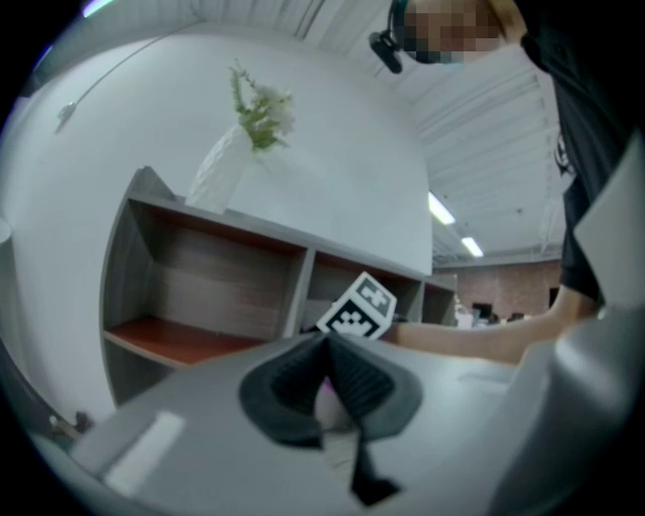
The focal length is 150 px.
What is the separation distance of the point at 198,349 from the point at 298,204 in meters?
0.375

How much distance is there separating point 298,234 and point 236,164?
0.195m

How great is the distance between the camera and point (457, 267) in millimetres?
4430

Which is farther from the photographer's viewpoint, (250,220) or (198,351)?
(250,220)

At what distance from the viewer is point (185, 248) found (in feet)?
0.828

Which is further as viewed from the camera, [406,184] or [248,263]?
[406,184]

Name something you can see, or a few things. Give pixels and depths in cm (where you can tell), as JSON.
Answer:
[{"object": "plant", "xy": [263, 110]}, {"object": "vase", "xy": [218, 177], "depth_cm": 19.6}]

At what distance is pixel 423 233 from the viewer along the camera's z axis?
2.074 feet

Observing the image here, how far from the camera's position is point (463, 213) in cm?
223.0

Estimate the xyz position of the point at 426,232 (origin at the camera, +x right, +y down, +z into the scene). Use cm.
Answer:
(49.7, -12.5, 64.6)

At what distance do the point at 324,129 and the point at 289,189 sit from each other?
294 millimetres

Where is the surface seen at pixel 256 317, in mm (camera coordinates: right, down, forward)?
(-146, 131, 303)

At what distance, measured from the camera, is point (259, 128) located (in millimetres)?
230

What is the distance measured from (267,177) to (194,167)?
18.6 cm

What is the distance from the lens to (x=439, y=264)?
4.811 m

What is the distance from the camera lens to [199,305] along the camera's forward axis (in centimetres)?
25.5

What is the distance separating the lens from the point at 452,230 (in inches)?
106.77

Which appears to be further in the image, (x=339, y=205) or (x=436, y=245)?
(x=436, y=245)
